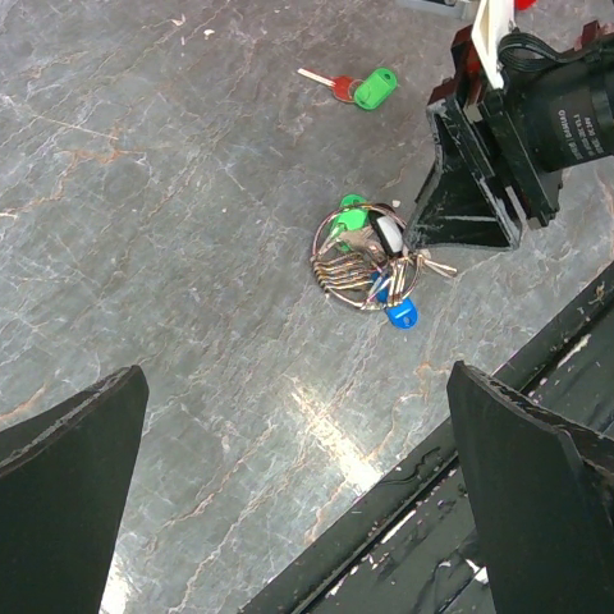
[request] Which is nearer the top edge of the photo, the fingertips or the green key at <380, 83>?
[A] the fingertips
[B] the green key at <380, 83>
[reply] [B]
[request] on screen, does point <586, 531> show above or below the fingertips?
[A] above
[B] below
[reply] [B]
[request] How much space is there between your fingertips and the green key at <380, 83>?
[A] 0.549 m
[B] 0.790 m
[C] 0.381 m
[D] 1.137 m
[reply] [C]
